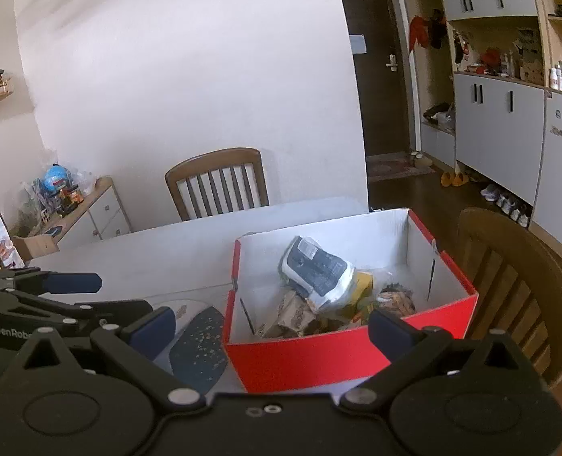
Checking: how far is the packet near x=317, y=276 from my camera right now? Roughly 0.40 metres
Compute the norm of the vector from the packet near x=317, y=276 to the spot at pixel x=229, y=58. Roughly 1.17 metres
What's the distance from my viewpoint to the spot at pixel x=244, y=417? Roughly 0.05 metres
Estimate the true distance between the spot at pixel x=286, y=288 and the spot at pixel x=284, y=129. Roughly 1.03 metres
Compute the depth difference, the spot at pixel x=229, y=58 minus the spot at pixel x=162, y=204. Roughly -0.29 metres
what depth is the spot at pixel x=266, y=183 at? Roughly 1.48 metres
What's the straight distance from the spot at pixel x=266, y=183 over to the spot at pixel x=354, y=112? Roughly 0.56 metres
